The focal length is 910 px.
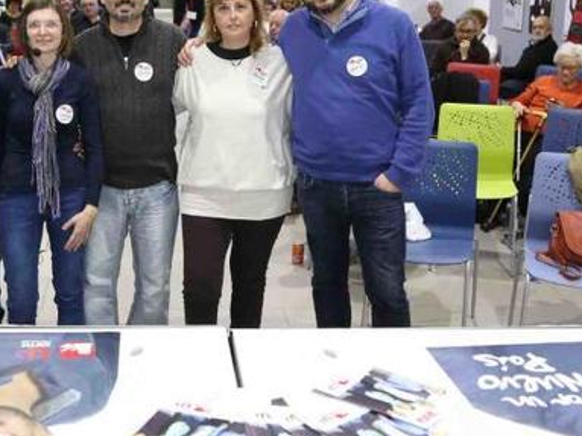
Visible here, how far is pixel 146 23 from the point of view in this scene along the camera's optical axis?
2.87 meters

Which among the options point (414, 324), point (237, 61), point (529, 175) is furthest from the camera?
point (529, 175)

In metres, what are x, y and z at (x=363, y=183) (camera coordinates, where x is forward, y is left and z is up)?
(2.98, -0.23, 0.11)

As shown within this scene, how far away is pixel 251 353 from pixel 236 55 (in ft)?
3.46

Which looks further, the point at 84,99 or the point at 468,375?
the point at 84,99

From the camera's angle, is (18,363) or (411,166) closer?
(18,363)

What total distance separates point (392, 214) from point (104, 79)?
102cm

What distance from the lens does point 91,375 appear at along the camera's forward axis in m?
1.99

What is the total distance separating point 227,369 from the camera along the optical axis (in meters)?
2.06

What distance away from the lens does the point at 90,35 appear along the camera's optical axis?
2.88 meters

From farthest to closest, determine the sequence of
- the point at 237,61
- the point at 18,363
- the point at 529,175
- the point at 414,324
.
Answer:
the point at 529,175 → the point at 414,324 → the point at 237,61 → the point at 18,363

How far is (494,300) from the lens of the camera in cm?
481

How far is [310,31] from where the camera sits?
2907 mm

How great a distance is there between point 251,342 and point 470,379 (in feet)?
1.61

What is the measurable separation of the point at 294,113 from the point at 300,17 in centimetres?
31

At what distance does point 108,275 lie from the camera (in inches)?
119

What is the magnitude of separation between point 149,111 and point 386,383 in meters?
1.24

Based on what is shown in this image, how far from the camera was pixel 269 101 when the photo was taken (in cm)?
282

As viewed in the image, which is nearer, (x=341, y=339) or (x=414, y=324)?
(x=341, y=339)

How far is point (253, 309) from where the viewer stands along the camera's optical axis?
3.10m

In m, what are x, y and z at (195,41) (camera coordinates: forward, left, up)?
(2.82, 0.30, 0.55)

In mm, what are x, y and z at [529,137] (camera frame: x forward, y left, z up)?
(6045, -1482, 516)

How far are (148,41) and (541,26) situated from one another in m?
5.60
